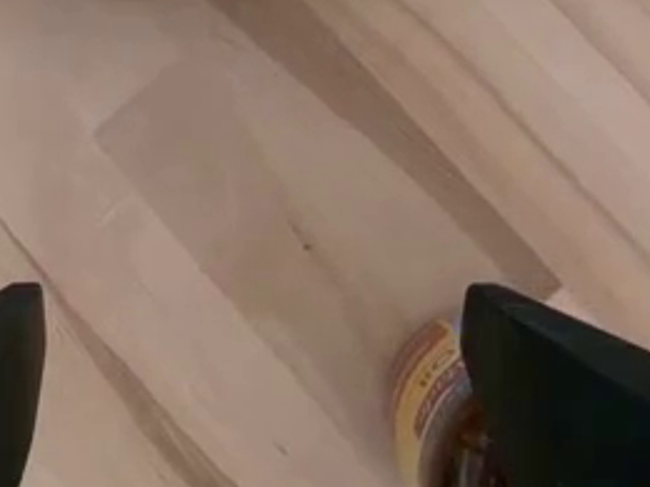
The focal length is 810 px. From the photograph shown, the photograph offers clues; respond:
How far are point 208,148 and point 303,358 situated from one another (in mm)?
84

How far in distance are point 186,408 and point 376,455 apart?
7.0 centimetres

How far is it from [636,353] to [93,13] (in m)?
0.255

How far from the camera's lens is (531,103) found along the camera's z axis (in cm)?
30.1

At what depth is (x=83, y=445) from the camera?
29.7 cm

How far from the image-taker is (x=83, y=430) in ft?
0.974

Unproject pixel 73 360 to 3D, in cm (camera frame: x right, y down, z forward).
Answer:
(-9.4, 4.4, 29.6)

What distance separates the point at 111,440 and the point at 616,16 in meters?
0.238

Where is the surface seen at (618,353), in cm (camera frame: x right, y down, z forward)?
(2.9, 1.1, 9.0)

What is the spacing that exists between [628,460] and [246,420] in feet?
0.753

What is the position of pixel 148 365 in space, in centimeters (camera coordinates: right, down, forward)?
(-6.6, 4.5, 29.8)

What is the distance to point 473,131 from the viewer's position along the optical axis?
301mm

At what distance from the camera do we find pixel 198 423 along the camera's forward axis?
29.9cm

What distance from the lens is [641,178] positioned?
30.3 centimetres

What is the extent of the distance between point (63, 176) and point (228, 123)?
66 millimetres

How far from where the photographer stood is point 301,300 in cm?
29.9

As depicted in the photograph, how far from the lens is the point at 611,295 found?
0.304m

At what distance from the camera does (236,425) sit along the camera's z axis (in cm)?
29.9
